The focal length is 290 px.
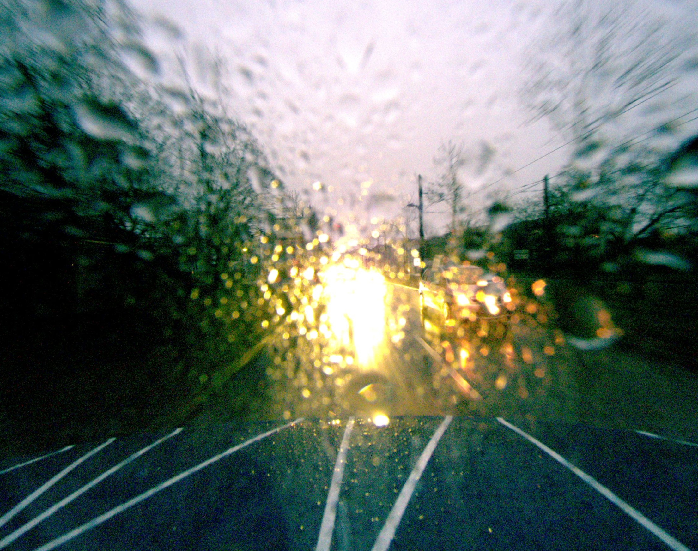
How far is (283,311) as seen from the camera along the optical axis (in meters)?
10.4

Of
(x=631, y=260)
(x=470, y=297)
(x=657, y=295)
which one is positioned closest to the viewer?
(x=470, y=297)

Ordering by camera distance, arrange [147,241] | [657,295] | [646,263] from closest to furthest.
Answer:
1. [657,295]
2. [147,241]
3. [646,263]

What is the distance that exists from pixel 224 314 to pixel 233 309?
112cm

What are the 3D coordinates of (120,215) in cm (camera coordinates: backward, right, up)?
(-797, -628, 165)

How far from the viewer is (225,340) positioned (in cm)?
608

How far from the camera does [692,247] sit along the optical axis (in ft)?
80.2

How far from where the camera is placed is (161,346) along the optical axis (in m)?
4.85

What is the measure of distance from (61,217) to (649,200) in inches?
1490

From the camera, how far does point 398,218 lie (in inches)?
1042

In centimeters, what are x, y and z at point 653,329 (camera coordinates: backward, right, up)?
(-638, 684, -122)

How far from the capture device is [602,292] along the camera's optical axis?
49.3ft

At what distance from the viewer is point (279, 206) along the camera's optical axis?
3000 cm

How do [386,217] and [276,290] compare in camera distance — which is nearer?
[276,290]

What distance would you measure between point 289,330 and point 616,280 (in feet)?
97.3

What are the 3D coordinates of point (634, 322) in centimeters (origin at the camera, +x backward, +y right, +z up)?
(-727, 730, -120)

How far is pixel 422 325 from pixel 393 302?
5.65 m

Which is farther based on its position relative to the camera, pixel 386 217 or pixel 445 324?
pixel 386 217

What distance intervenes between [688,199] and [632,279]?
6.74 meters

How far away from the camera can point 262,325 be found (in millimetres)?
7679

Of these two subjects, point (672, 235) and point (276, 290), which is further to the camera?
point (672, 235)

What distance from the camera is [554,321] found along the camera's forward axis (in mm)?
7424

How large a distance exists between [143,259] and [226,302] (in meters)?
3.40
